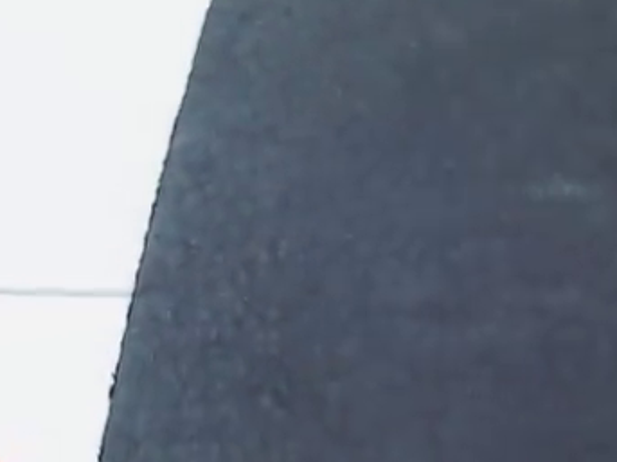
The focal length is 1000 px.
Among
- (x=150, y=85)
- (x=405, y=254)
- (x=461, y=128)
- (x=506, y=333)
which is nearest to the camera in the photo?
(x=506, y=333)

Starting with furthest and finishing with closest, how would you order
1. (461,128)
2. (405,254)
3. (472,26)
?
(472,26) → (461,128) → (405,254)

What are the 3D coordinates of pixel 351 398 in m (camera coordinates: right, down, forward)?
(0.017, 0.065, 0.382)

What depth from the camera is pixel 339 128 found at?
0.449 metres

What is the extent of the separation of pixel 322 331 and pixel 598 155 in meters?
0.142

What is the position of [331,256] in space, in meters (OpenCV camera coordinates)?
(0.010, 0.011, 0.415)

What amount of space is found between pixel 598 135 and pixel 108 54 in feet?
0.867

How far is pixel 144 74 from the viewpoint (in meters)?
0.511

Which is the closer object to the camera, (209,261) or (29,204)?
(209,261)

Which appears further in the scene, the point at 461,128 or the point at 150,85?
the point at 150,85

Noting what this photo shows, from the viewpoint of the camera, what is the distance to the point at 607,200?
0.405 m

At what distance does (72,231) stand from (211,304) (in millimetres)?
98

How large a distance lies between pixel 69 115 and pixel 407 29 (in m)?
0.182

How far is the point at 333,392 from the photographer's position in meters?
0.384

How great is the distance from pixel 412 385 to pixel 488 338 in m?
0.035

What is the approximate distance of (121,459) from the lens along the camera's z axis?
387 millimetres

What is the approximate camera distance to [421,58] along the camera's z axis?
462 mm

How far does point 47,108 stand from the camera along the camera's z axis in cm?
51.6

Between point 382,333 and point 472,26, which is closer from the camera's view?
point 382,333

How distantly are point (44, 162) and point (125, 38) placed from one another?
0.279 ft

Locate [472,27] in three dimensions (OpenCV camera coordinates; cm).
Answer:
(7.7, -9.9, 46.7)

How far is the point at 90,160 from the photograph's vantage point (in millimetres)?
490

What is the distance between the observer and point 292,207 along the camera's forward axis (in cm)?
43.2
